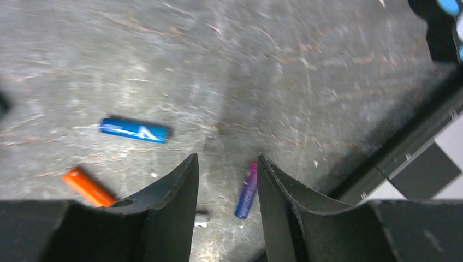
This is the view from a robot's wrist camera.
**Question:** Q: lateral offset of the blue battery at (114, 126) from the end effector's fingertips.
**Answer:** 7.3 centimeters left

**Question:** Say the depth of the blue battery at (114, 126).
**Answer:** 15.2 centimeters

**Question:** Distance between end-effector fingertips and the orange battery at (76, 179)?
**Answer:** 10.6 centimeters

